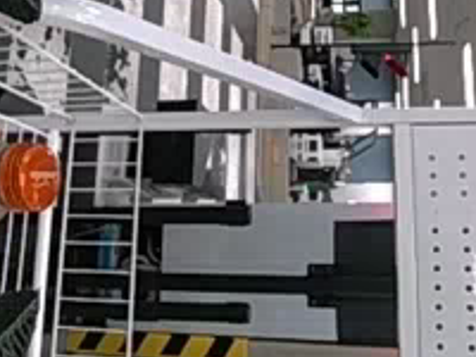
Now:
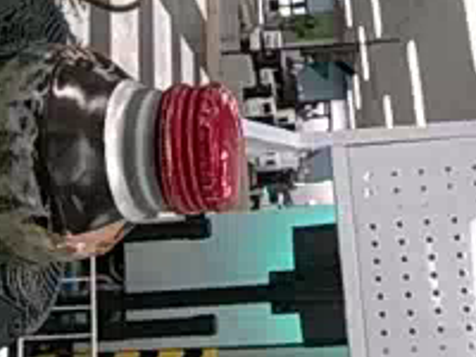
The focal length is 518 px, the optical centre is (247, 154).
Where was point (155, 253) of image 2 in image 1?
[193, 236]
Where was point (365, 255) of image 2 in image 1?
[423, 242]
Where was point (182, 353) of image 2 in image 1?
[212, 339]
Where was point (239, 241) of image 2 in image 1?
[278, 231]
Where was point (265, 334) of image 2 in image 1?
[298, 327]
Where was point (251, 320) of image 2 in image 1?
[285, 311]
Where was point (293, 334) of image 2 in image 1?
[328, 330]
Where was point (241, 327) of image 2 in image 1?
[275, 318]
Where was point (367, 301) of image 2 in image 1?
[423, 291]
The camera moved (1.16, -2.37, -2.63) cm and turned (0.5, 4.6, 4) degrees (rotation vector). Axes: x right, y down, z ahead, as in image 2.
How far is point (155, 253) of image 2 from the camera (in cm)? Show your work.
In image 1: (193, 236)
Lens distortion: small
Corrected for the turn = (193, 236) rotated by (-0.5, -4.6, -4) degrees = (157, 247)
Parallax in y = 247 − 253 = -6 px, too small to triangulate
Estimated depth ≈ 213.3 cm
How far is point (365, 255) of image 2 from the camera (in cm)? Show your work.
In image 1: (423, 242)
Lens distortion: small
Corrected for the turn = (423, 242) rotated by (-0.5, -4.6, -4) degrees = (384, 234)
Parallax in y = 234 − 255 = -21 px
Pixels from centre = 234 − 154 = 80 px
Depth = (focal length × move down − pixels from centre × move ahead) / parallax = (518 × (-2.37) − 80 × (-2.63)) / (-21) = (-1227.66 − (-210.4)) / (-21) = -1017.26 / (-21) = 48.4 cm
